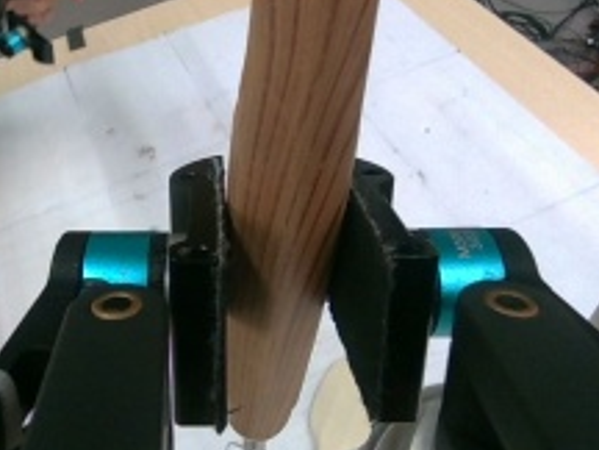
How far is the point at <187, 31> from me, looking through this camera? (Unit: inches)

26.7 in.

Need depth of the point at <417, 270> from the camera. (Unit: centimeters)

7.9 cm.

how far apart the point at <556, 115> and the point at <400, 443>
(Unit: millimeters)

346 mm.

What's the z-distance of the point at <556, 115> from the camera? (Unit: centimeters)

58.4 cm.

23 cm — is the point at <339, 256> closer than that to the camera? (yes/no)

Yes.

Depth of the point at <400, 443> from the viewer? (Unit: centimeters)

40.0 cm.

